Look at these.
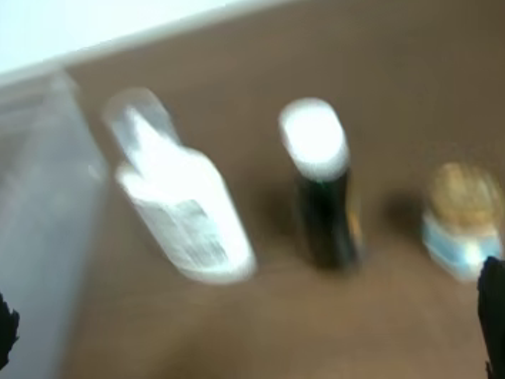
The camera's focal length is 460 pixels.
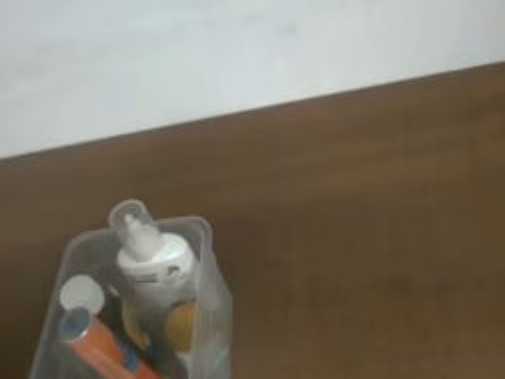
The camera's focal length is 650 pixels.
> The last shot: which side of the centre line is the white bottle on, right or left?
Left.
